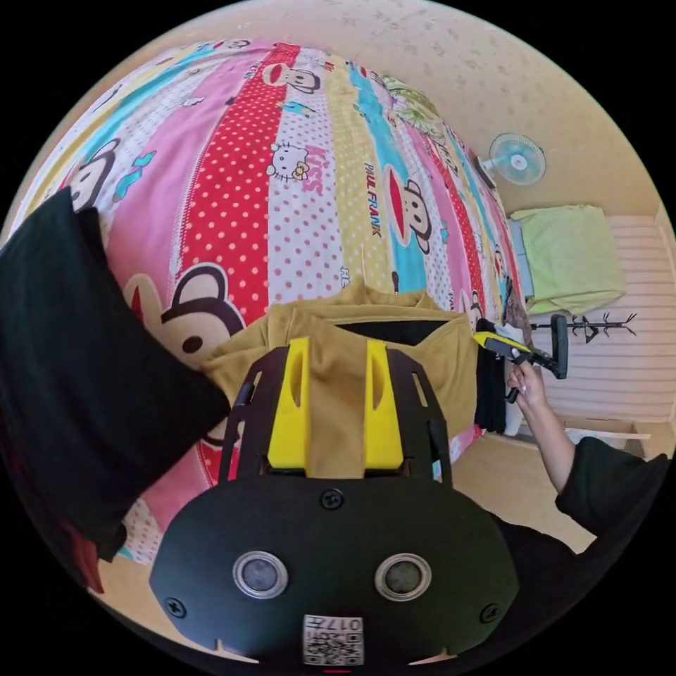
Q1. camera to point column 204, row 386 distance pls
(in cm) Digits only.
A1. 13.5

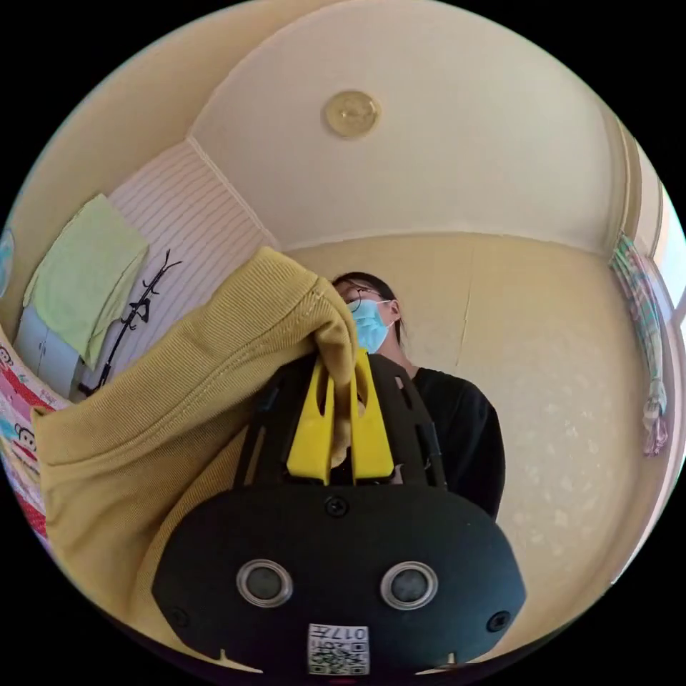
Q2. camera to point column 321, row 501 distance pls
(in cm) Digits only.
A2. 4.7

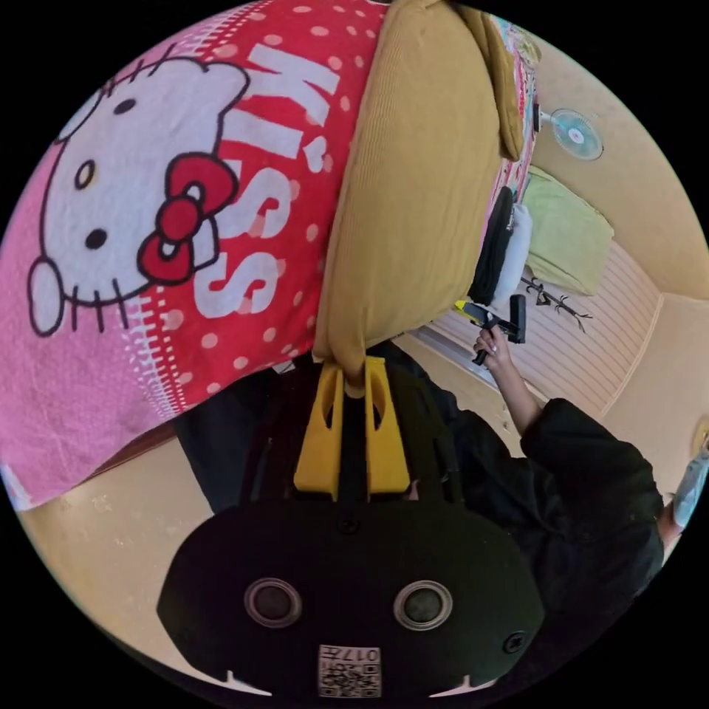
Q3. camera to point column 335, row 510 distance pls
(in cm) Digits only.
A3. 4.9

